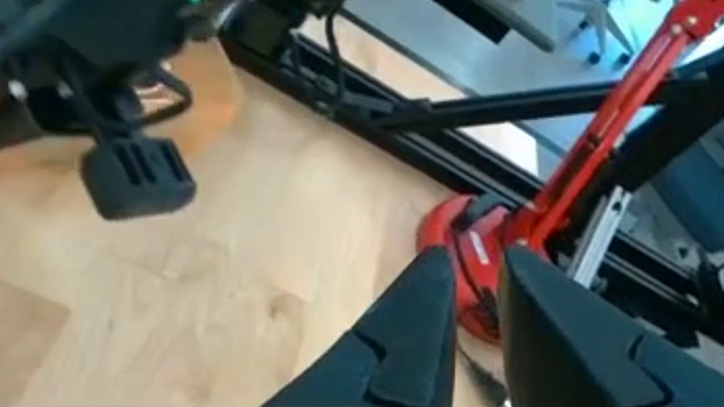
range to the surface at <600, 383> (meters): 0.064
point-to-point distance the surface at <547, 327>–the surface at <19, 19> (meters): 0.249
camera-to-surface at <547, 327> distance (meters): 0.079
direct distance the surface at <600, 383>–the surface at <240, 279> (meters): 0.431
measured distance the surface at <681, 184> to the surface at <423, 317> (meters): 2.372
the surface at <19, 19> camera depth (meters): 0.257
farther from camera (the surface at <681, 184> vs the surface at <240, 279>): surface at <681, 184>
